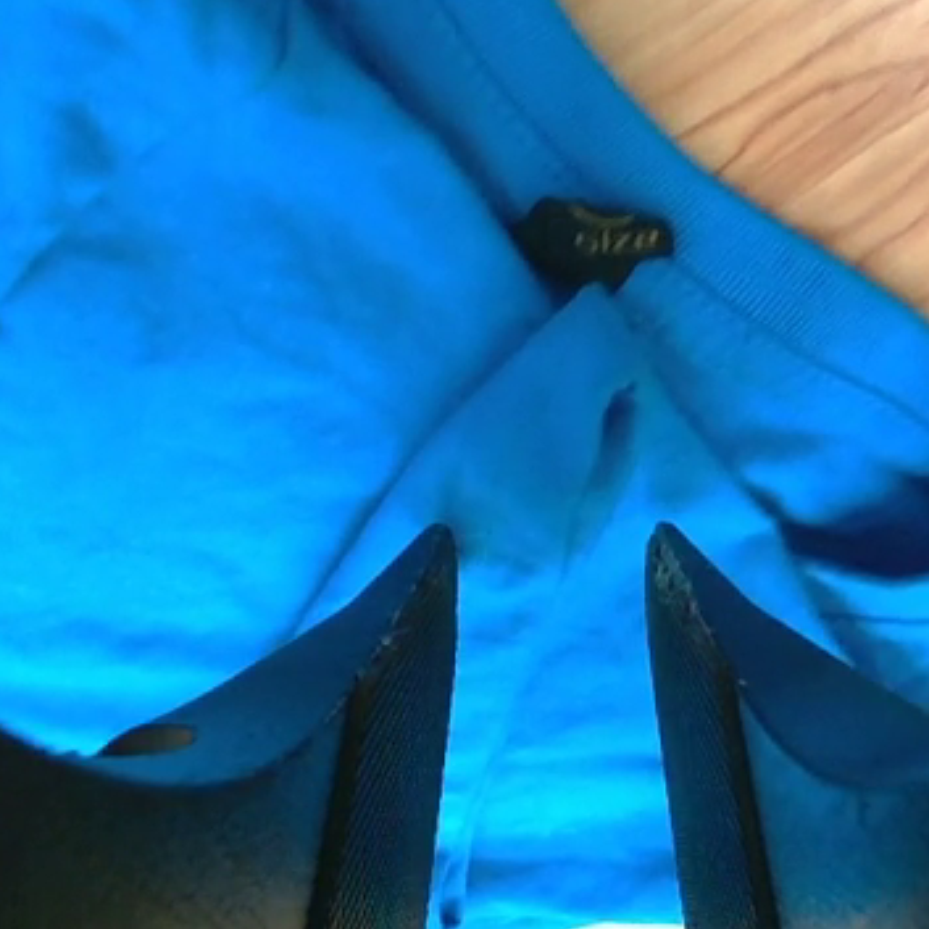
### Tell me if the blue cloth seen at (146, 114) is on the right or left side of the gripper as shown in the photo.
Left

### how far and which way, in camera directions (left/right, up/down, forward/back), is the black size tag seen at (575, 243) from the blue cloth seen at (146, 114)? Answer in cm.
Right: 5.2 cm, down: 1.4 cm, forward: 1.1 cm

